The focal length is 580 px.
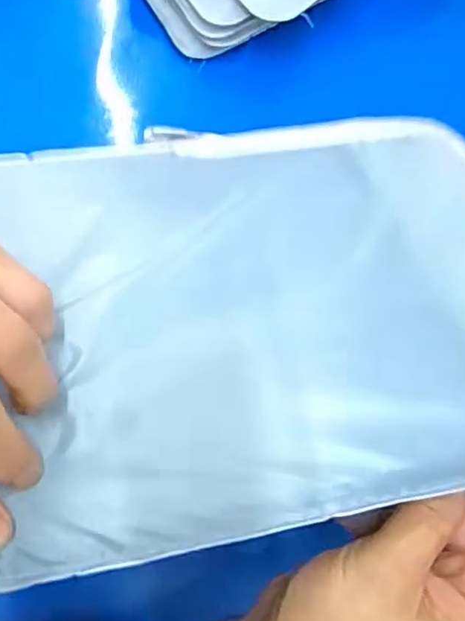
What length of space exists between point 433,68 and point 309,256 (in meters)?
0.371

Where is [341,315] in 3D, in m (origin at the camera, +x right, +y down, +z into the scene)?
(0.045, 0.004, 0.256)

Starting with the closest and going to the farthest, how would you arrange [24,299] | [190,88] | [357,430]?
[24,299] → [357,430] → [190,88]

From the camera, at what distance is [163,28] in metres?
0.518

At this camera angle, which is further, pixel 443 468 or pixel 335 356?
pixel 335 356

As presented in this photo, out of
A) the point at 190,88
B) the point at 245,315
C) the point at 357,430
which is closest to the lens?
the point at 357,430

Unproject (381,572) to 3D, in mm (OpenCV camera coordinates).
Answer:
(53, 97, 212)

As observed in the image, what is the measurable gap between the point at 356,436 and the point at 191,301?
0.092m

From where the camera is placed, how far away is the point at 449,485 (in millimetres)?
218

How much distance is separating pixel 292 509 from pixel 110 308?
115 mm

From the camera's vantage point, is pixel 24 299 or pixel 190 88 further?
pixel 190 88

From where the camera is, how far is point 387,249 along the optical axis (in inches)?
11.22

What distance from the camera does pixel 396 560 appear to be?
0.215m

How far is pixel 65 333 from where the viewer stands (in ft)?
0.808

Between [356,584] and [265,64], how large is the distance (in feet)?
1.448

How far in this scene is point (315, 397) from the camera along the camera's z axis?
0.234m

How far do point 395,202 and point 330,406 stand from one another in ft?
0.427

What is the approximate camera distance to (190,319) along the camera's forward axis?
258 mm

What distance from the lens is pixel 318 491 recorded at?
215 millimetres

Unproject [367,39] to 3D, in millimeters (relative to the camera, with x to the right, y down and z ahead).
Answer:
(116, -238, 555)

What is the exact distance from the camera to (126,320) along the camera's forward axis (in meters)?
0.254

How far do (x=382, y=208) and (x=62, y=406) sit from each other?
0.187 m
